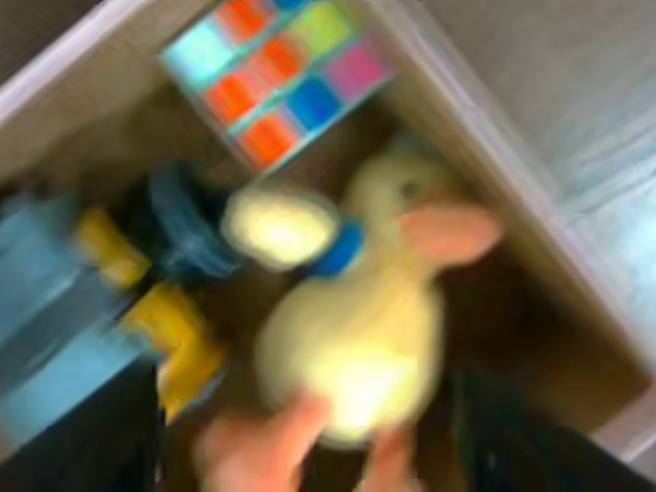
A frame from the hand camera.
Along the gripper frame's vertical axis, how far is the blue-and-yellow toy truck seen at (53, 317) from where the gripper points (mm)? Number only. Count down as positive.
43

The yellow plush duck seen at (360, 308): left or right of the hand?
right

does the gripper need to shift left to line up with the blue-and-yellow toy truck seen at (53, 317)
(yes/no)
yes

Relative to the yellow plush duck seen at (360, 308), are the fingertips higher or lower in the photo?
lower

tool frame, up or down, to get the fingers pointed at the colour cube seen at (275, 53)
up

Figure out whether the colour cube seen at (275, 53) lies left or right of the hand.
left

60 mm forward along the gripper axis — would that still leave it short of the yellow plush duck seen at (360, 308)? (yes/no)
yes

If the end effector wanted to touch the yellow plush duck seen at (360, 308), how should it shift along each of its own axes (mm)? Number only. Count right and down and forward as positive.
[16, 44, 78]

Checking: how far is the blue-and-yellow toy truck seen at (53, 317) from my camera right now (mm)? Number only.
178

